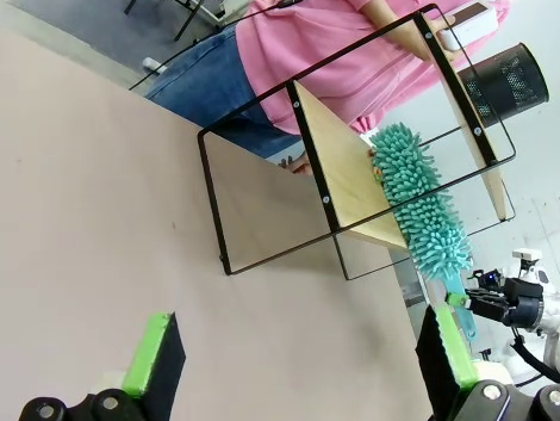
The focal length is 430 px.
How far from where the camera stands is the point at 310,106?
54.3 cm

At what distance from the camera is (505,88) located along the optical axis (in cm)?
43.3

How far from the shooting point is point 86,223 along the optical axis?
0.365 metres

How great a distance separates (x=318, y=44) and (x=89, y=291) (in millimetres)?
592

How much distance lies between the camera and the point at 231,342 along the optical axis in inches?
18.50

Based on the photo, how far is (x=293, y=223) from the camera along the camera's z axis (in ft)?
2.514

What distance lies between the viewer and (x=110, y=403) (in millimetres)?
91

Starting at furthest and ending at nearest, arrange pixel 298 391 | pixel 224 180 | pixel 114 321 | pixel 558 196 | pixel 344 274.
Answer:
pixel 558 196 > pixel 344 274 > pixel 224 180 > pixel 298 391 > pixel 114 321

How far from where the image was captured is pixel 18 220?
30.0cm

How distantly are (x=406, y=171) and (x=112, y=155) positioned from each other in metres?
0.447

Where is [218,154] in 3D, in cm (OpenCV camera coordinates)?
(-9.2, -8.4, 63.5)

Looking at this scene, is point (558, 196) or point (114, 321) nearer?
point (114, 321)

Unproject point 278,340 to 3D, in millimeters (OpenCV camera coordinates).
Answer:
(-3, 172, 554)

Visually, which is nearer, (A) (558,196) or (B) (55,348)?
(B) (55,348)

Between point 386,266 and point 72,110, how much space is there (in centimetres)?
92.4

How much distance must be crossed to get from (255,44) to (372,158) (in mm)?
306

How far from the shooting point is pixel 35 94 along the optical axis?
14.45 inches

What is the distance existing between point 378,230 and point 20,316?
0.459m

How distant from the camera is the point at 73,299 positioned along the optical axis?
31.7 cm

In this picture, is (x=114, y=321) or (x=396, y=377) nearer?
(x=114, y=321)

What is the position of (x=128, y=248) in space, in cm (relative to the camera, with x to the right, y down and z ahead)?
(-14.7, 3.7, 39.8)

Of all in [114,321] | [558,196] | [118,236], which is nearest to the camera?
[114,321]

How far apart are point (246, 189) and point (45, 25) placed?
1128mm
